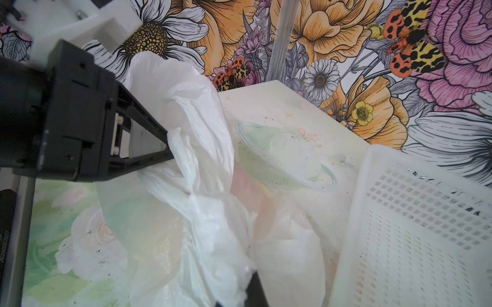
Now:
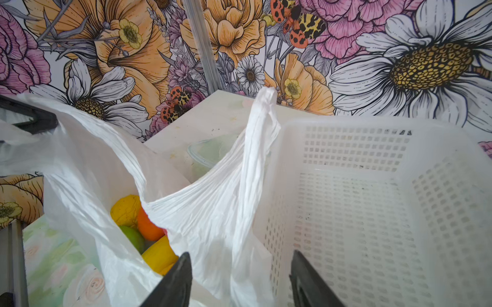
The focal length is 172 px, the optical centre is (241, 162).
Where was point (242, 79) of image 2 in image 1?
[308, 80]
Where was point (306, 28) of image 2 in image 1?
[417, 58]
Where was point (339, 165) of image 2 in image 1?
[405, 215]
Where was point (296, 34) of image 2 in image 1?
[402, 60]
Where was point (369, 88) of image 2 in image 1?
[456, 149]
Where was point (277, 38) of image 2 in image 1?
[374, 55]
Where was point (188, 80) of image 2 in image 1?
[254, 57]
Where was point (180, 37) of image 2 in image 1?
[268, 8]
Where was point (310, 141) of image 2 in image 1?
[389, 178]
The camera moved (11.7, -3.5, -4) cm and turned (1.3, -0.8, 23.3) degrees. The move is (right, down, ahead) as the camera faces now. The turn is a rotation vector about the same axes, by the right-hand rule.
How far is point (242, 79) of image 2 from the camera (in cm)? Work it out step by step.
In image 1: (308, 80)
Lens distortion: small, but non-square pixels can throw off triangulation
Depth ≈ 65.6 cm
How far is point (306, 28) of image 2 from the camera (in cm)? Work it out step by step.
In image 1: (417, 58)
Lens distortion: small, but non-square pixels can throw off triangulation
Depth ≈ 41.6 cm
